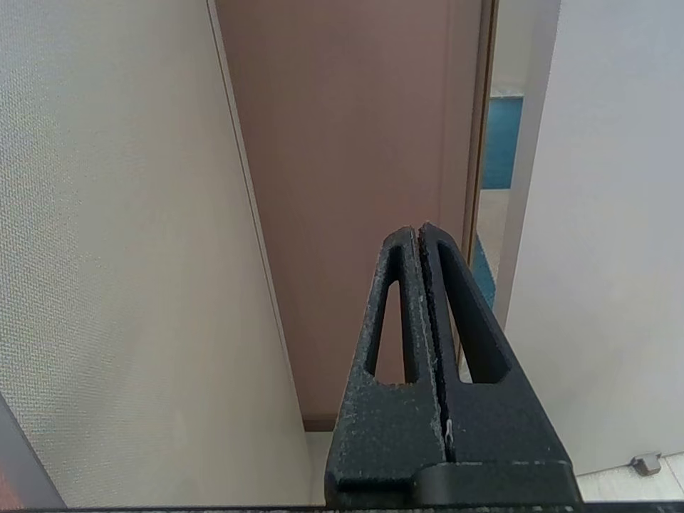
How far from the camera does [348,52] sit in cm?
58.1

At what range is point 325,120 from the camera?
2.067 feet

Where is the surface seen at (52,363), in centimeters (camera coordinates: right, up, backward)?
(-13.6, -5.0, -22.6)

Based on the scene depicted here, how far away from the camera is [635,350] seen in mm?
657

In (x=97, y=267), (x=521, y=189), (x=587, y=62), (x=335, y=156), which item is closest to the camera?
(x=97, y=267)

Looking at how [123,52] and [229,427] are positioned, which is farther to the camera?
[229,427]

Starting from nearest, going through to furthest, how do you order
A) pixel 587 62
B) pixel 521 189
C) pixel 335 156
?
pixel 587 62 < pixel 521 189 < pixel 335 156

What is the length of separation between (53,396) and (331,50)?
495 mm

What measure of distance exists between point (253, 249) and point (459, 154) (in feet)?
1.024

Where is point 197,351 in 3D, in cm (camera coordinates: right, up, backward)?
(-12.1, -8.0, -40.0)

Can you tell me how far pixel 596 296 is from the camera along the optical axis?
0.596m

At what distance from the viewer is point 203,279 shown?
1.383 ft

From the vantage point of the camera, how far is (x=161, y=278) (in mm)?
341

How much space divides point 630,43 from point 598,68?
1.33 inches

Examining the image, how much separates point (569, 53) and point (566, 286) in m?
0.294

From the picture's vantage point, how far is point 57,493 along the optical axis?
227 mm

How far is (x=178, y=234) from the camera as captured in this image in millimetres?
374

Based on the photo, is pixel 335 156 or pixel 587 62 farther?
pixel 335 156

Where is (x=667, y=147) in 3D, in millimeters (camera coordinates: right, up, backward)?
(353, 119, -476)

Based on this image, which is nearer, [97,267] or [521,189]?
[97,267]

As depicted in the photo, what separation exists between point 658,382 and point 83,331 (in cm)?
80.6

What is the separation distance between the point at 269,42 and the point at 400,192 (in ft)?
0.882

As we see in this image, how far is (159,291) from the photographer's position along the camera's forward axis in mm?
338
